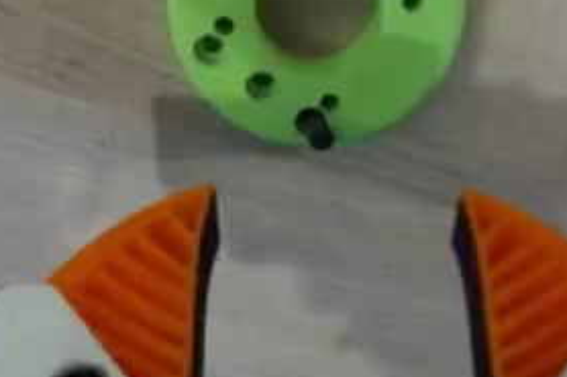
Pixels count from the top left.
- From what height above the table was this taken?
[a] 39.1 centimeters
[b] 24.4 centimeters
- b
